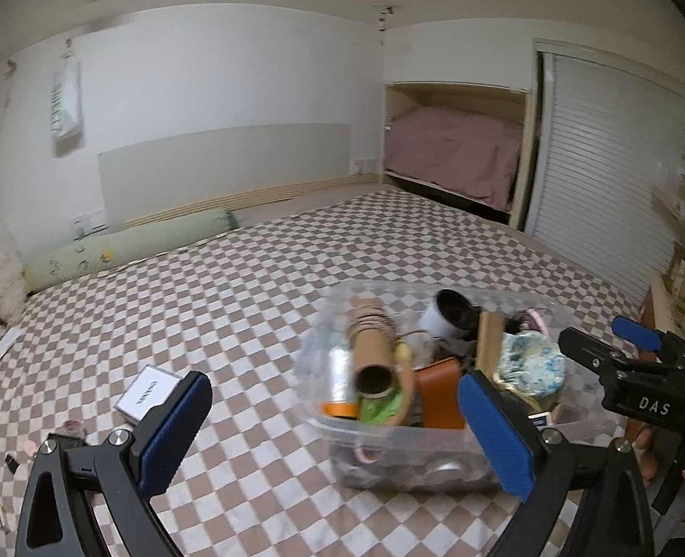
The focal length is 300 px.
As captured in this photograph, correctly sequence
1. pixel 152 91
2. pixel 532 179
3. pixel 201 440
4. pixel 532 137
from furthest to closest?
pixel 532 179 > pixel 532 137 > pixel 152 91 > pixel 201 440

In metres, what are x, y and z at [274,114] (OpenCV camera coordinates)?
(-0.284, -0.701, 1.104)

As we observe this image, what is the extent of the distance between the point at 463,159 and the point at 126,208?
141.1 centimetres

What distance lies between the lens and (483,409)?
0.287ft

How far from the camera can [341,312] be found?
0.40 metres

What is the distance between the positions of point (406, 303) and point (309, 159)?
1.09 m

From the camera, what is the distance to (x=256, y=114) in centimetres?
105.8

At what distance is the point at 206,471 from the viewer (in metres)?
0.33

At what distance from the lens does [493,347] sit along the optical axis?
12.12 inches

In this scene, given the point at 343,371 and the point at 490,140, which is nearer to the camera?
the point at 343,371

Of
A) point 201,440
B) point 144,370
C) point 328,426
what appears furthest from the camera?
point 144,370

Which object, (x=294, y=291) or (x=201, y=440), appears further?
(x=294, y=291)

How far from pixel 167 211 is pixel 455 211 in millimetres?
1218

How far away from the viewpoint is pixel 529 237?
1.03m

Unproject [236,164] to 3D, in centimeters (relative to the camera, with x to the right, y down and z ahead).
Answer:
(-43.5, -47.4, 111.0)

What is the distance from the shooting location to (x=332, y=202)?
4.327 ft

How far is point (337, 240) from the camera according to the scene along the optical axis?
3.309 feet

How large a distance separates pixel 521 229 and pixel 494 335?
991 mm

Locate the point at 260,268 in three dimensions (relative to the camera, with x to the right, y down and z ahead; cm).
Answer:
(-24.0, -2.9, 84.8)

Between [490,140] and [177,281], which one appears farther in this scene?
[490,140]

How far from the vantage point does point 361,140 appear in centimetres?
143.1

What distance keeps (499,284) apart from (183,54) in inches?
53.36

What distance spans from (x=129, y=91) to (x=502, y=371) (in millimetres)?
1282
